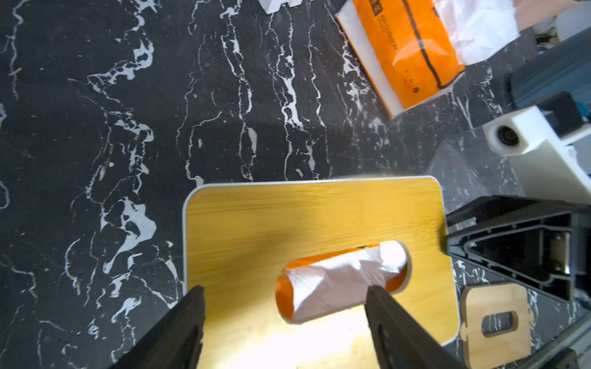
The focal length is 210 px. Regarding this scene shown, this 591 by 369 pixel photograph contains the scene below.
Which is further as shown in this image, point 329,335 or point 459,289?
point 459,289

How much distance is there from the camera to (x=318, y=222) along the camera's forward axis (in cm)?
13.6

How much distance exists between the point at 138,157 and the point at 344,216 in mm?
184

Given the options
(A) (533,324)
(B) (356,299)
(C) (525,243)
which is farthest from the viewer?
(A) (533,324)

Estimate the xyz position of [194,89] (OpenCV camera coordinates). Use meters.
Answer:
(-0.096, -0.087, 0.210)

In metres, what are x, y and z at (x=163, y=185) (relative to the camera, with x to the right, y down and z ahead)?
(-0.115, 0.005, 0.190)

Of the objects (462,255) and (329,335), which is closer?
(329,335)

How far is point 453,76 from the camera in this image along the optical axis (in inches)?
9.73

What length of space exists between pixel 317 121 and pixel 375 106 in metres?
0.101

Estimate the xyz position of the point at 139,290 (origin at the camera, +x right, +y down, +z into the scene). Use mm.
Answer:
(-126, 87, 174)

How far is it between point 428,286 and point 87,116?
312 mm

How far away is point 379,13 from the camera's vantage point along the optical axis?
24.3 centimetres

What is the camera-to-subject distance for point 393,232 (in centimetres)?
15.7

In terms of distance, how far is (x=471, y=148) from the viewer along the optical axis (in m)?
0.369

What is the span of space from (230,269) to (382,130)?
27.2cm

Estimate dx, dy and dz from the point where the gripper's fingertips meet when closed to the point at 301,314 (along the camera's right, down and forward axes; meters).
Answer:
(0.007, 0.026, 0.031)

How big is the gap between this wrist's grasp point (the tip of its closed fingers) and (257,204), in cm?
5.0

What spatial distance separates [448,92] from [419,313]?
1.205 ft

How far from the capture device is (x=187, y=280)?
0.106m

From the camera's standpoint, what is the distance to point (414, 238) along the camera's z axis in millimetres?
164

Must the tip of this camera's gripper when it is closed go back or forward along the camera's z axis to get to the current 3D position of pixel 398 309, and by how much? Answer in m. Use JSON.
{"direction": "back", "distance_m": 0.019}

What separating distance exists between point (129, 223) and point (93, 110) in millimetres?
96

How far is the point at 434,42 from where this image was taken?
9.34 inches

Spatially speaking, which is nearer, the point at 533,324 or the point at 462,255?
the point at 462,255

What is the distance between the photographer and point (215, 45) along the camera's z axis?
0.223 metres

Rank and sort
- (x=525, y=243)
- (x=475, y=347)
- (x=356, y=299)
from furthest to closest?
(x=475, y=347), (x=525, y=243), (x=356, y=299)

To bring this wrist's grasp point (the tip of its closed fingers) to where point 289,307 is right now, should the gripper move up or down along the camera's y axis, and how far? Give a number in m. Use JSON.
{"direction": "down", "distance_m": 0.022}
